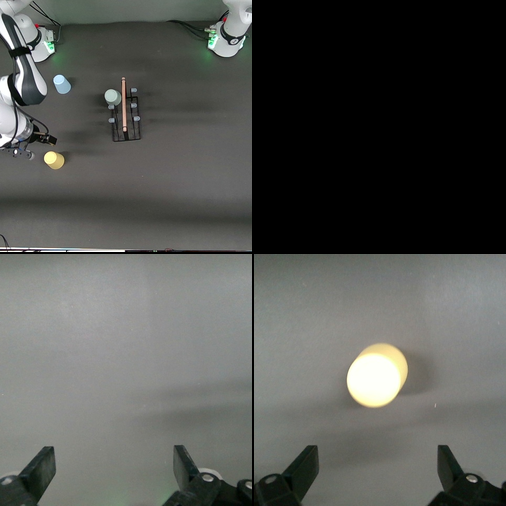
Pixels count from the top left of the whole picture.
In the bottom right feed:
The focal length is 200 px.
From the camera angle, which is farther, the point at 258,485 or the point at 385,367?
the point at 385,367

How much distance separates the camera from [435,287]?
0.873 feet

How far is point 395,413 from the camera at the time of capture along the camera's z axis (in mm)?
303

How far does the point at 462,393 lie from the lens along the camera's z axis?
290mm

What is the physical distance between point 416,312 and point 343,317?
100 mm

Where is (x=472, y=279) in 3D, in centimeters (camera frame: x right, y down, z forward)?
(12.1, -13.2, 26.1)

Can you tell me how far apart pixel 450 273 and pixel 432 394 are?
0.542 feet

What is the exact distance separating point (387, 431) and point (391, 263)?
0.773 ft

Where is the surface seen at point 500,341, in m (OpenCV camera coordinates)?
(0.166, -0.053, 0.273)

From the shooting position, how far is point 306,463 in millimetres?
131

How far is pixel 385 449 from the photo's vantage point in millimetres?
315

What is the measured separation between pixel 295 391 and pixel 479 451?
0.294 meters

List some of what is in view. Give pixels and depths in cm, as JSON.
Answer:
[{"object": "yellow cup", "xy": [377, 376], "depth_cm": 20.9}]

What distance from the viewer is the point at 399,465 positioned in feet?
1.046

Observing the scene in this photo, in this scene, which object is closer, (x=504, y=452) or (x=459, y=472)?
(x=459, y=472)

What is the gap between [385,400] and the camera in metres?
0.217

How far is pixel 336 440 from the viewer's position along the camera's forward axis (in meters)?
0.318

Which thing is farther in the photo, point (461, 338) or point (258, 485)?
point (461, 338)
